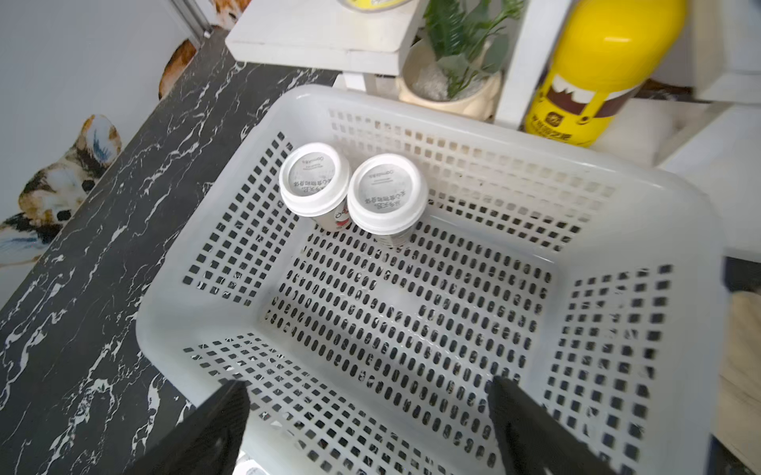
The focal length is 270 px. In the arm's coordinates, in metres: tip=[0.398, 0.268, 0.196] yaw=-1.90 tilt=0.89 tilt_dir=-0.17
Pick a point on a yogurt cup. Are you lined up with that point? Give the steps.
Yogurt cup: pixel (315, 172)
Spot straight below the gripper: (403, 376)
Error right in the picture ≈ -0.075 m
Error up in the picture ≈ 0.170 m
Picture right, in the arm's axes = (cos(yaw), sin(yaw)) = (cos(-1.90), sin(-1.90)) = (-0.323, -0.946)
Picture up, in the arm's axes = (-sin(yaw), cos(yaw)) = (0.946, -0.323)
Move = error right × picture right + error up × picture up = -0.075 × (-0.323, -0.946) + 0.170 × (0.946, -0.323) = (0.185, 0.016) m
New position = tip + move = (0.398, 0.268) + (0.185, 0.016) = (0.583, 0.284) m
Distance to move = √(0.185² + 0.016²) = 0.186 m
Lined up (within 0.02 m)? 0.186 ≥ 0.02, so no
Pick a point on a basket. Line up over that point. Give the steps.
Basket: pixel (551, 281)
Spot straight below the gripper: (403, 376)
Error right in the picture ≈ 0.143 m
Error up in the picture ≈ 0.079 m
Picture right, in the arm's axes = (cos(yaw), sin(yaw)) = (cos(-1.90), sin(-1.90)) = (-0.323, -0.946)
Picture up, in the arm's axes = (-sin(yaw), cos(yaw)) = (0.946, -0.323)
Move = error right × picture right + error up × picture up = 0.143 × (-0.323, -0.946) + 0.079 × (0.946, -0.323) = (0.029, -0.161) m
New position = tip + move = (0.398, 0.268) + (0.029, -0.161) = (0.427, 0.107) m
Distance to move = √(0.029² + (-0.161)²) = 0.164 m
Lined up already (within 0.02 m)? 0.164 ≥ 0.02, so no
